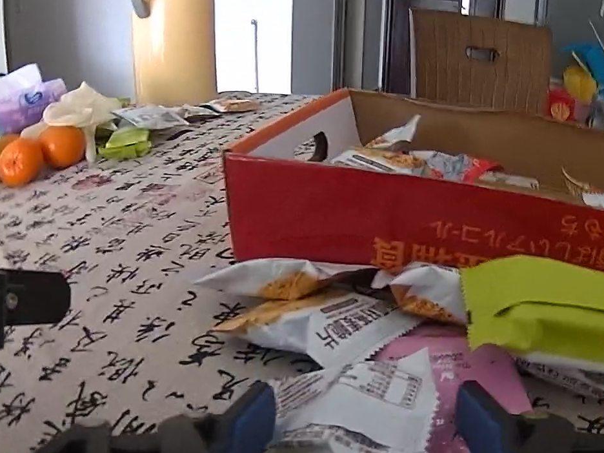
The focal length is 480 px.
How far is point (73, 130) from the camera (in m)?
0.435
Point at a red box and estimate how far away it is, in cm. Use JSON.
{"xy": [291, 206], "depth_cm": 25.2}
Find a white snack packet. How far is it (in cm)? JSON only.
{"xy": [424, 290], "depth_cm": 20.0}
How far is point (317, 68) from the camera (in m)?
3.131
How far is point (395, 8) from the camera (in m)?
4.264
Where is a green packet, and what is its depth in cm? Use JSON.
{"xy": [528, 304], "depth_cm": 16.4}
